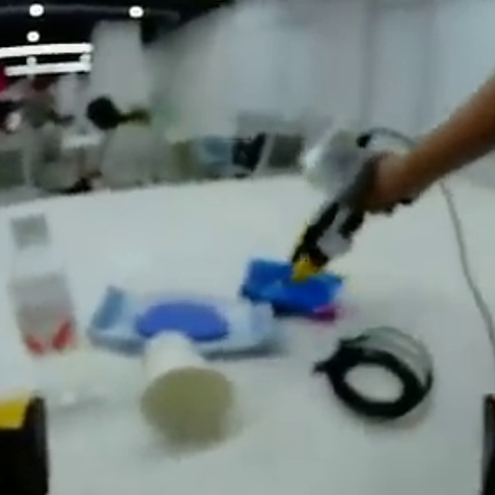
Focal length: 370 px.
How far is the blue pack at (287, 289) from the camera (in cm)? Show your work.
Actual size ≈ 12.2 cm
Edges: (245, 279), (334, 301)
Size in the image = √((334 − 245)² + (301 − 279)²) = 92 px
Distance = focal length × actual size / size in the image = 370 × 12.2 / 92 = 49.1 cm
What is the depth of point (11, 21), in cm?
401.2
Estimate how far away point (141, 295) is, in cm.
47.6
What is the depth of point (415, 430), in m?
0.29
